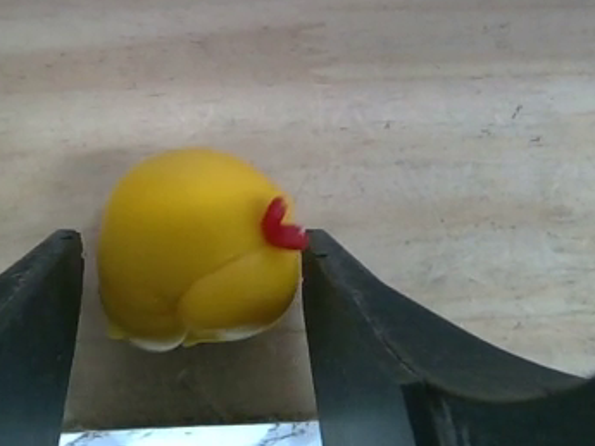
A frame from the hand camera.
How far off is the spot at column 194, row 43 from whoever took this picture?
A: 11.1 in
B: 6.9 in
B
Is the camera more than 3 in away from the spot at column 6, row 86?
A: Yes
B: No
A
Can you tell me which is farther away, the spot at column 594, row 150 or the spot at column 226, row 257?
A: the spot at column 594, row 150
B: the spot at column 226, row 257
A
